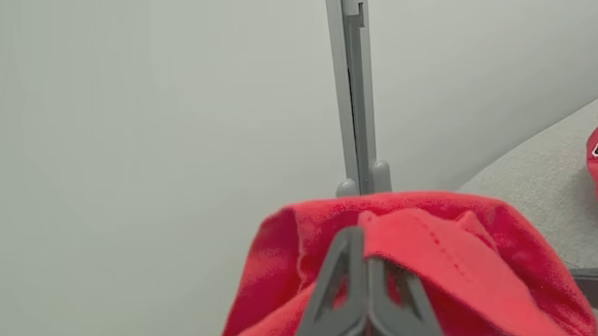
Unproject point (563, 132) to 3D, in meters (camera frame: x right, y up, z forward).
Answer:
(0.342, 0.048, 0.610)

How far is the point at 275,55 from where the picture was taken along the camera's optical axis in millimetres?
662

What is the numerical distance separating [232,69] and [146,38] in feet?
0.349

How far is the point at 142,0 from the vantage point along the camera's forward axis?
55.1cm

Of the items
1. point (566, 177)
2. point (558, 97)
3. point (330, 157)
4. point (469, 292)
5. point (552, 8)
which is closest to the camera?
point (469, 292)

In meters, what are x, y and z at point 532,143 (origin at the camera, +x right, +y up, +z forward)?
(0.300, 0.033, 0.612)

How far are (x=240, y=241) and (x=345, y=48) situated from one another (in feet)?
1.018

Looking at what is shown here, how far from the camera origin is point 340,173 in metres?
0.800

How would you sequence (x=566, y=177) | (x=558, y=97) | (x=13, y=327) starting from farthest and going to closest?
(x=558, y=97) > (x=13, y=327) > (x=566, y=177)

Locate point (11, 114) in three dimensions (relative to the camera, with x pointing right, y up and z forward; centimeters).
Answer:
(-26.5, 4.9, 51.4)

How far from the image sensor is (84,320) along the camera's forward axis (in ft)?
2.035

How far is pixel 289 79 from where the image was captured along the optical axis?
687 mm

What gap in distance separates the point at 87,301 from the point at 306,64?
0.401 m

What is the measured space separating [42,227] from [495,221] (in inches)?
21.27

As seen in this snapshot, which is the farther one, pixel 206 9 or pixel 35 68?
pixel 206 9

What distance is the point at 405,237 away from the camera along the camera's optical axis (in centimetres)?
9.5

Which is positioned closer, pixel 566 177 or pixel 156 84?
pixel 566 177

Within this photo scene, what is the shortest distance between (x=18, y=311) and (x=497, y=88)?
2.856ft

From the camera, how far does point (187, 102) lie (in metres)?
0.614

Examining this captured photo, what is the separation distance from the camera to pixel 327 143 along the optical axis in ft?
2.504

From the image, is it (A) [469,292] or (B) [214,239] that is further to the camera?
(B) [214,239]

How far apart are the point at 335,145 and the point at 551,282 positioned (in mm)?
656

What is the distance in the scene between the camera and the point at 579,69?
45.31 inches
